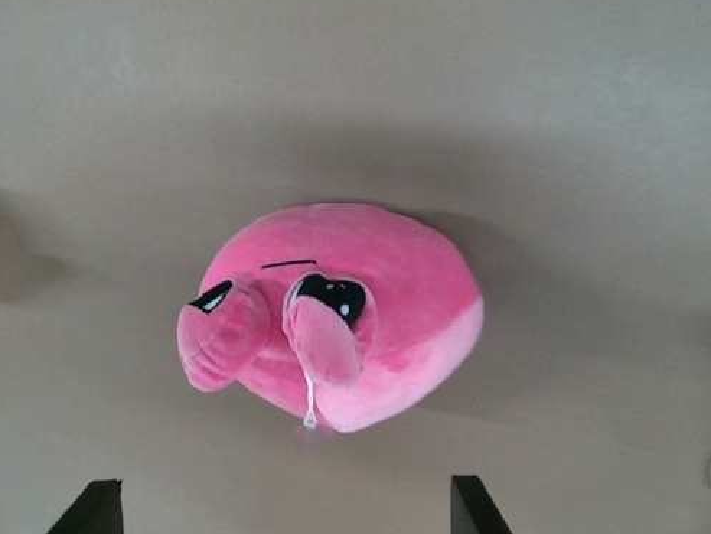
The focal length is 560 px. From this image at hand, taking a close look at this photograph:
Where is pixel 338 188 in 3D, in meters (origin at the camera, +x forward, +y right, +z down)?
(0.428, -0.014, -0.060)

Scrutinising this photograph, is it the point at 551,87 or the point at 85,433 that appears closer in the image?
the point at 551,87

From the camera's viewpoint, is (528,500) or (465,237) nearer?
(465,237)

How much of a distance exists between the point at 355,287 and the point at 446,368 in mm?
100

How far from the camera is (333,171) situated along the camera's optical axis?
42.5 cm

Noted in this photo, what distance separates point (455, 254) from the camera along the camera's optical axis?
1.208 feet

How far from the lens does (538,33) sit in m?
0.367

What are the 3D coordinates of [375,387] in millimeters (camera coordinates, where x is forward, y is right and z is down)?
(310, 11, 67)

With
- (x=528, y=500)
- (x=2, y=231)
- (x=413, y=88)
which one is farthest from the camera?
(x=2, y=231)

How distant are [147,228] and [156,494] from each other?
27.9cm

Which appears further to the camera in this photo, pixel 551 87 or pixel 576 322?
pixel 576 322

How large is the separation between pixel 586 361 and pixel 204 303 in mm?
277

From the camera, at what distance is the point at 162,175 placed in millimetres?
468

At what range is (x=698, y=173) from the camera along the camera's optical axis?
359 mm

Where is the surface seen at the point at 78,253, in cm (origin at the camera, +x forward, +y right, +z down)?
(51.3, -26.2, -1.3)

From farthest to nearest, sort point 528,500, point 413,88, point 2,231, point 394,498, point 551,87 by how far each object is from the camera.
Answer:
1. point 2,231
2. point 394,498
3. point 528,500
4. point 413,88
5. point 551,87

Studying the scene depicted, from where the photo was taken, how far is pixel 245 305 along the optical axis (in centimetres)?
28.1

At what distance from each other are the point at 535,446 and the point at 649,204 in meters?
0.194

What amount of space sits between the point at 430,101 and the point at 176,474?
423 millimetres

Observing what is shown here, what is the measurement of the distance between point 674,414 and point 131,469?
19.43 inches

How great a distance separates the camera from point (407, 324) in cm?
30.0

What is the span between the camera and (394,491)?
475mm

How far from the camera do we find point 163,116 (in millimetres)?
455
